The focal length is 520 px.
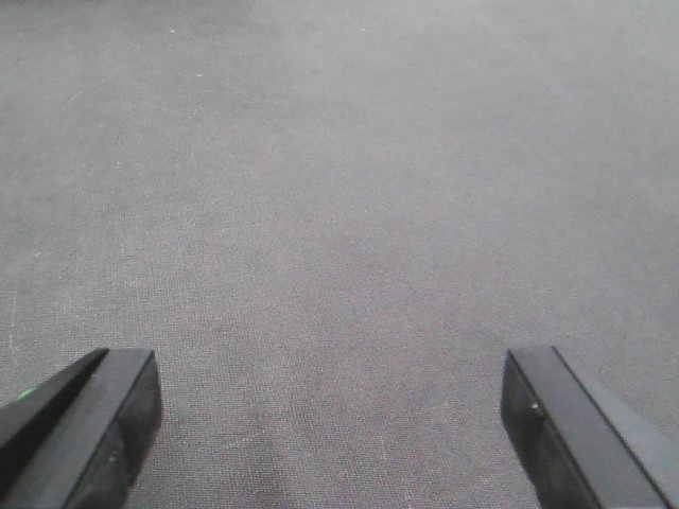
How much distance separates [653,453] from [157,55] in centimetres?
72.8

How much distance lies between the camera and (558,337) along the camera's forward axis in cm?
42.6

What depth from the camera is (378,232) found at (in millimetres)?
496

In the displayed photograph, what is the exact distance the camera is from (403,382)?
1.293 ft

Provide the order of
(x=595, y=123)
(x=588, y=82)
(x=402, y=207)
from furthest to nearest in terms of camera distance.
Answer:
(x=588, y=82) > (x=595, y=123) > (x=402, y=207)

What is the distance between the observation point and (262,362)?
40.1cm

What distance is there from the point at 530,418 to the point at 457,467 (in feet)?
0.972

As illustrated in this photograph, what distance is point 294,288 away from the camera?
17.66 inches

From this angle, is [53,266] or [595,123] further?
[595,123]

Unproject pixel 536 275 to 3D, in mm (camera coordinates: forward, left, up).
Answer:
(469, -186, -39)

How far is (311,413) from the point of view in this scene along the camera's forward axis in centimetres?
37.7

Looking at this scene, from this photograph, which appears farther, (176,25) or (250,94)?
(176,25)

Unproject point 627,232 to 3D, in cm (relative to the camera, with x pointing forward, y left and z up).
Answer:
(51.1, -29.0, -0.2)

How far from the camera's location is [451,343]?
1.374 ft

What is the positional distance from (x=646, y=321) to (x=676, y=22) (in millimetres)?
634

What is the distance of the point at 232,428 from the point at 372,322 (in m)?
0.135

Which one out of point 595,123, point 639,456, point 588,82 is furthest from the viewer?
point 588,82

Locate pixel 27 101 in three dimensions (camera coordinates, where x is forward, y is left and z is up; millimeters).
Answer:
(617, 351, 152)

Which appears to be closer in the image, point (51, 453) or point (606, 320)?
point (51, 453)

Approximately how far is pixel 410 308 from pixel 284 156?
0.227 metres

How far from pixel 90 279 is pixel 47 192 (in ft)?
0.419

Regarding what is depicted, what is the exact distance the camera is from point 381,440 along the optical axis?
14.38 inches

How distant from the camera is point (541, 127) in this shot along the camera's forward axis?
0.624 m
